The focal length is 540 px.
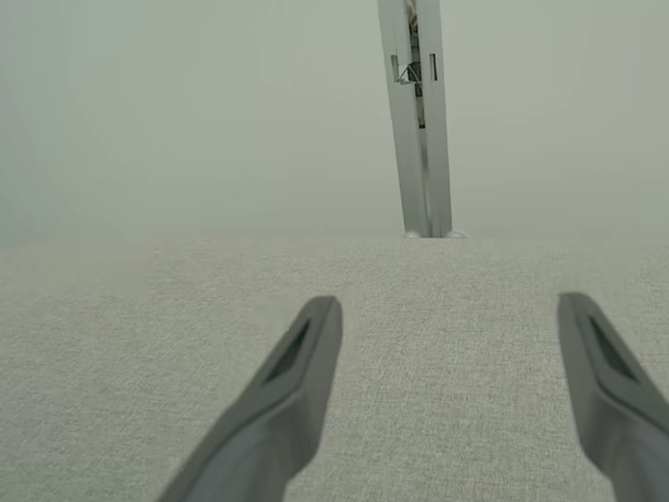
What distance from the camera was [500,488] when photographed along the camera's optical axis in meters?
0.24

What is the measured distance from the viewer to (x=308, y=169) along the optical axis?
878 mm

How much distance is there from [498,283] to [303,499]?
8.61 inches

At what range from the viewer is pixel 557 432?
0.850ft

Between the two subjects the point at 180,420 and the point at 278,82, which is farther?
the point at 278,82

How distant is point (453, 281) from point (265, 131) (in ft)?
1.77

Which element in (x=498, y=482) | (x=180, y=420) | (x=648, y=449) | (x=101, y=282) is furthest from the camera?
(x=101, y=282)

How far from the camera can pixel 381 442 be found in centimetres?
27.8

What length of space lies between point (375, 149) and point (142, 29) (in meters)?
0.39

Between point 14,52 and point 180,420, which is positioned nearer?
point 180,420

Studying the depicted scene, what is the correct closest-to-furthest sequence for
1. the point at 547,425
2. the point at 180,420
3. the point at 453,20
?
the point at 547,425, the point at 180,420, the point at 453,20

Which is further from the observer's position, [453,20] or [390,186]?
[390,186]

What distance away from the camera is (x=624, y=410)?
0.07 meters

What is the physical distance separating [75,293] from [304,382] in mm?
474

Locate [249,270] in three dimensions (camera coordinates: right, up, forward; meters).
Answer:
(-0.072, -0.018, 0.494)

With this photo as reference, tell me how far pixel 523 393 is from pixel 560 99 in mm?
537

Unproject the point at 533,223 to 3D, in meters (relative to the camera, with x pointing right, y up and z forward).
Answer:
(0.299, 0.042, 0.786)

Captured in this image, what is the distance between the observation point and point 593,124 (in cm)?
69.5

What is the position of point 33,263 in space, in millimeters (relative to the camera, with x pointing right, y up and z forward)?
(-308, -13, 618)

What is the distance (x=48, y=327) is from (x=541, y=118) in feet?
2.02

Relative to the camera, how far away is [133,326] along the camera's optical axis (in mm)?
434

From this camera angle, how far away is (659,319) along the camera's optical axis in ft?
1.07

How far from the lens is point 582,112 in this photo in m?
0.69
